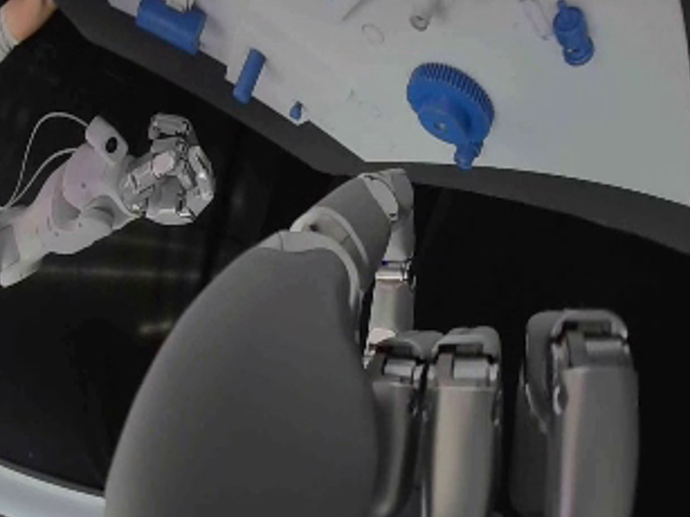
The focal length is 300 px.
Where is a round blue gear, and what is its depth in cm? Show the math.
Position in the image: (446, 100)
Opposite edges: (416, 68), (484, 141)
Apparent size = √((484 - 416)² + (141 - 68)²) = 100 px
True size ≈ 6.0 cm
Depth = focal length · true size / apparent size = 300 · 6.0 / 100 = 18.0 cm
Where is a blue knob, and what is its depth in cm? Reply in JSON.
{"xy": [569, 21], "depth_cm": 7.4}
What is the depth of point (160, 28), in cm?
19.9
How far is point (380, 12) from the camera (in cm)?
14.0
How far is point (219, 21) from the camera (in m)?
0.22
